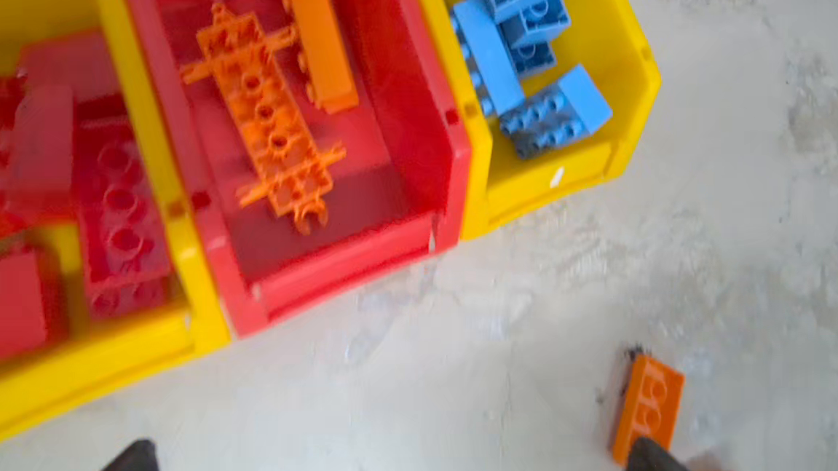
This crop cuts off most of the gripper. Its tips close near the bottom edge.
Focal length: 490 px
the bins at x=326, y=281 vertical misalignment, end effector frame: down: 2.2 inches
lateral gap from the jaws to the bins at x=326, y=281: left: 1.3 inches
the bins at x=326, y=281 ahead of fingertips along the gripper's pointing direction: 5.0 inches
